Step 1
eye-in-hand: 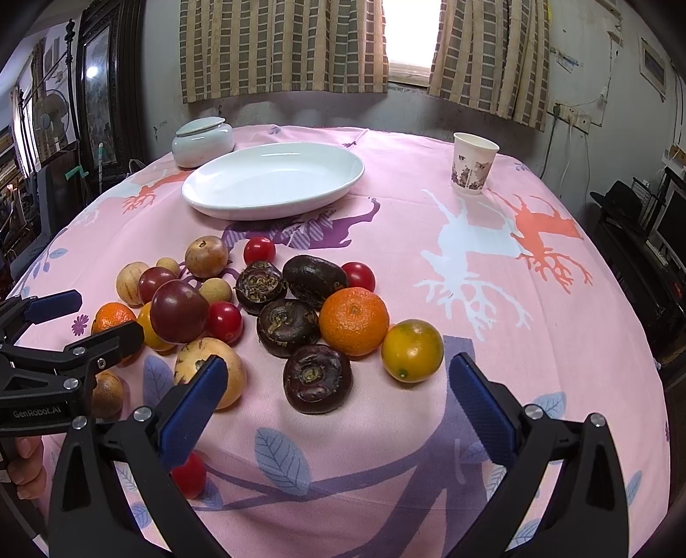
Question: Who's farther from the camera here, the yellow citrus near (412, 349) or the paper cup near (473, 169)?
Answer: paper cup

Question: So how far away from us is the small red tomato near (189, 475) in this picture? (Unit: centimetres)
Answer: 9.1

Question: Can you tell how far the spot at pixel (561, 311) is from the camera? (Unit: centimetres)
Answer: 19.2

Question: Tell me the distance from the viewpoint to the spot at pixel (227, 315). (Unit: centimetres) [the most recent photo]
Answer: 16.9

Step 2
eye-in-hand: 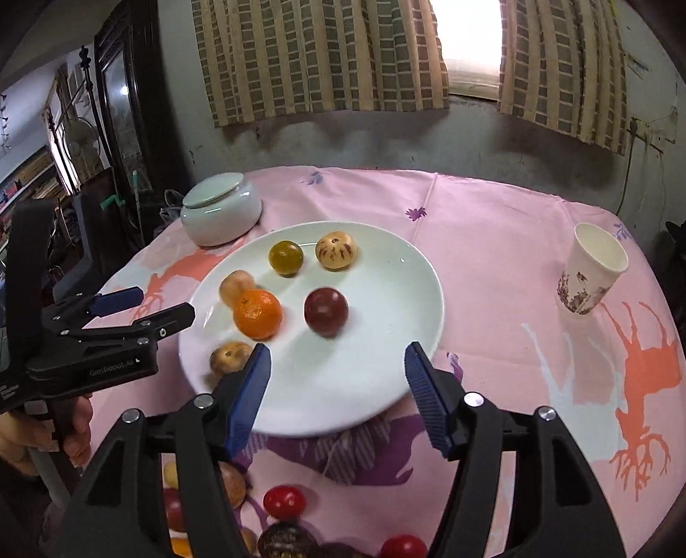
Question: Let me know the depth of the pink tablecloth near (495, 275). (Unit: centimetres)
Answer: 26.6

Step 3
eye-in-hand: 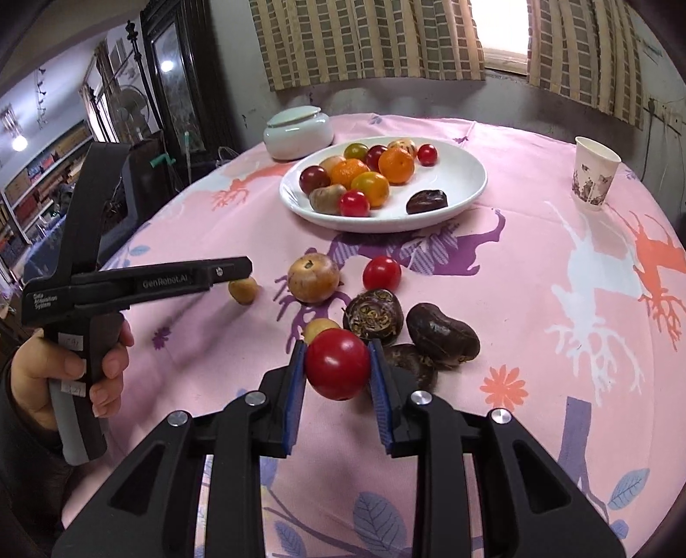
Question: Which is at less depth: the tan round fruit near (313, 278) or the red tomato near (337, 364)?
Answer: red tomato

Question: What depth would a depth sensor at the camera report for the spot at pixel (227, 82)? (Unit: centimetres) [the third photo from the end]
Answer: 82.4

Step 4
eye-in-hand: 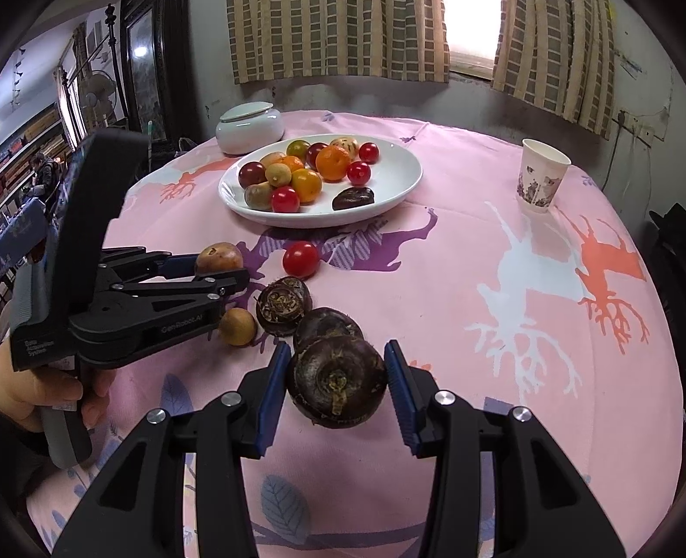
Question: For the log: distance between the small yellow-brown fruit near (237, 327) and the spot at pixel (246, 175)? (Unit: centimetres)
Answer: 21.0

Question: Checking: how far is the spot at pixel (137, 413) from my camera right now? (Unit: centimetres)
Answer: 13.7

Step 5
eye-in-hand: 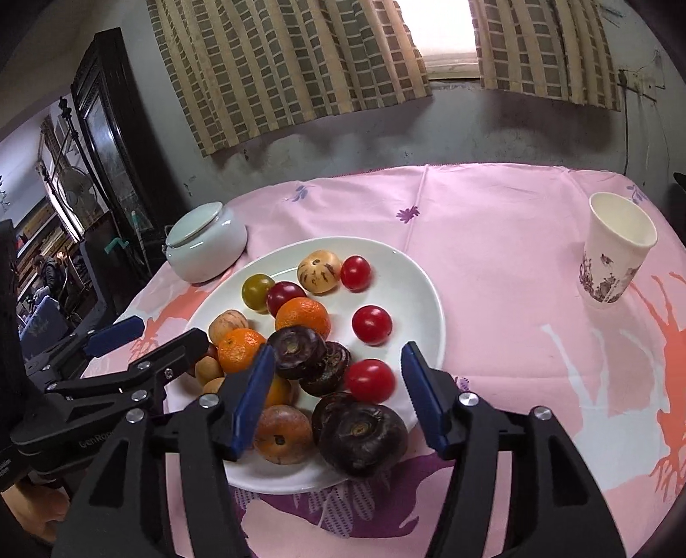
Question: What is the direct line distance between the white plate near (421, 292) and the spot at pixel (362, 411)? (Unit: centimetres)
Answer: 11.2

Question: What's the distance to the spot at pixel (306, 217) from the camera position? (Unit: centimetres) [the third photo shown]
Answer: 25.5

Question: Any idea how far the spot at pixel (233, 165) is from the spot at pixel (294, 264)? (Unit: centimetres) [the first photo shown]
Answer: 31.3

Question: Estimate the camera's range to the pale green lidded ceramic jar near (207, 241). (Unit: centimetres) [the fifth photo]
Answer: 33.8

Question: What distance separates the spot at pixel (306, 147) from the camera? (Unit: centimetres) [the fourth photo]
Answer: 35.1

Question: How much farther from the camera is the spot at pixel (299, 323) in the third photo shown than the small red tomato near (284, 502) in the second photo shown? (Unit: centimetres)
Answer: 8.2

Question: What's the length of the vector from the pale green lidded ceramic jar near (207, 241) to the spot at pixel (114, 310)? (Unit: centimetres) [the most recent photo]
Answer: 162.9

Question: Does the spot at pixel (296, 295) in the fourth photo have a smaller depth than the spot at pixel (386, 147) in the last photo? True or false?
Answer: true

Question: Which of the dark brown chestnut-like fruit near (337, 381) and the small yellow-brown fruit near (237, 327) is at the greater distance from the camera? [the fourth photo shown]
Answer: small yellow-brown fruit

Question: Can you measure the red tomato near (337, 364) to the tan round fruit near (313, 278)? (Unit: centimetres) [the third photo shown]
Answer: 10.3

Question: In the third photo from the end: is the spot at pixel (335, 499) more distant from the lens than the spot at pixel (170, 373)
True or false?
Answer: false

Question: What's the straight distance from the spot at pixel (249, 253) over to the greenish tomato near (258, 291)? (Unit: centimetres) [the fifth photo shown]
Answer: 14.1

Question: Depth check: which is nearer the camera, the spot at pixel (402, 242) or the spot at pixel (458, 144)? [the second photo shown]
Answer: spot at pixel (402, 242)

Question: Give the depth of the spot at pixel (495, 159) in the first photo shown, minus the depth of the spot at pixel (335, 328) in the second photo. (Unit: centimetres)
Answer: 26.2

